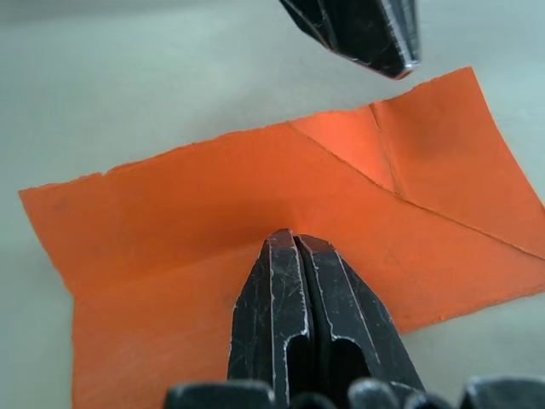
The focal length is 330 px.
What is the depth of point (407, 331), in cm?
9.1
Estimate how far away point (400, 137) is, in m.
0.118
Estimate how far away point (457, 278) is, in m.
0.096
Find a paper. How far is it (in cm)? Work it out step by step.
Position in the image: (410, 181)
Edge pixels: (75, 303), (524, 179)
Apparent span = √((524 - 75)² + (303 - 179)²) = 466 px
Real span ≈ 14.8 cm
Distance = focal length × real span / apparent span = 330 × 14.8 / 466 = 10.5 cm
